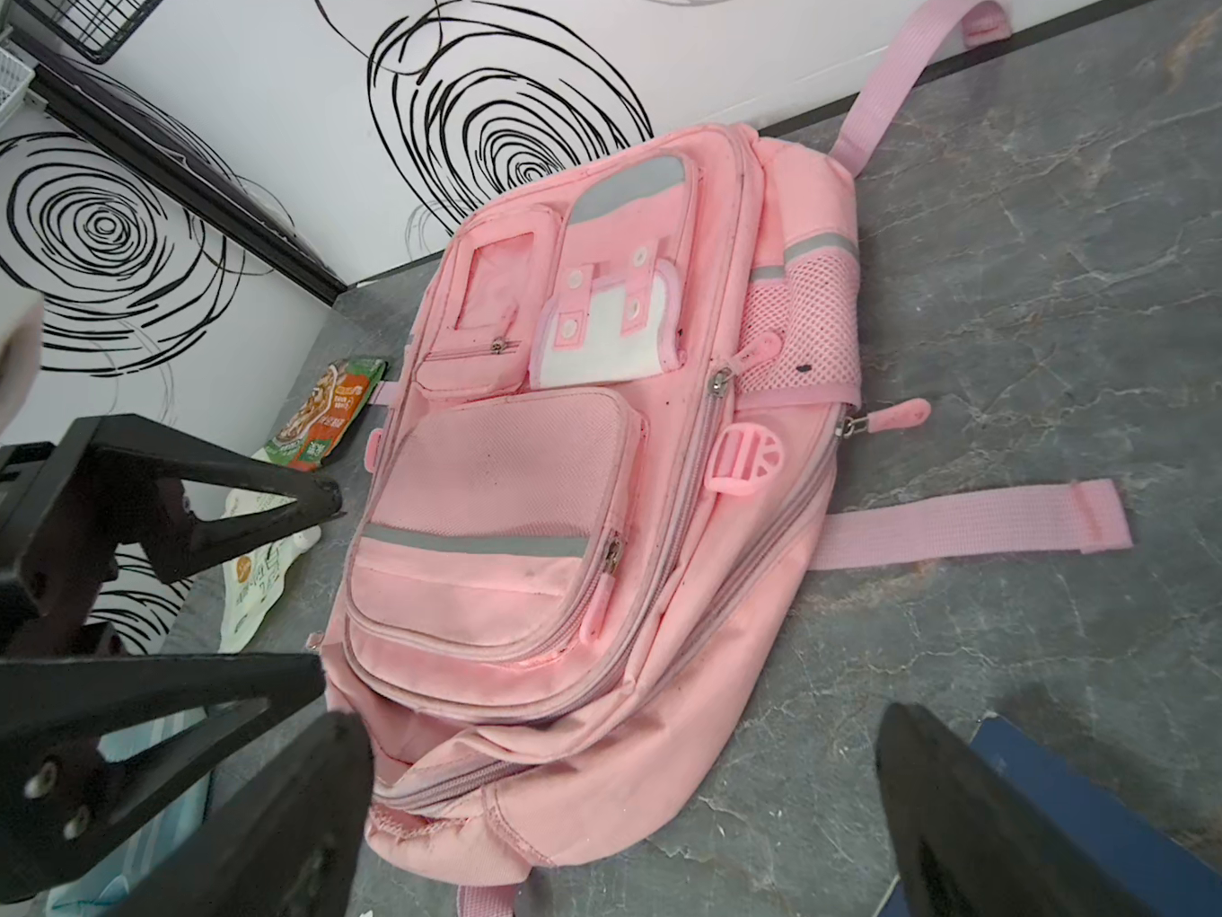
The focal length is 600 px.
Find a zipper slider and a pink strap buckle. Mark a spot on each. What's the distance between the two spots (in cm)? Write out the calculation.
Zipper slider: at (901, 416), depth ≈ 28.7 cm
Pink strap buckle: at (751, 450), depth ≈ 28.4 cm
Gap across the image ≈ 7.4 cm
Depth gap = 28.7 - 28.4 = 0.3 cm
Straight-line distance = sqrt(gap across the image^2 + depth gap^2) = sqrt(7.4^2 + 0.3^2) = 7.4 cm
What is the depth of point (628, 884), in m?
0.272
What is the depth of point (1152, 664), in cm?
20.7
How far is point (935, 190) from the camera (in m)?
0.350
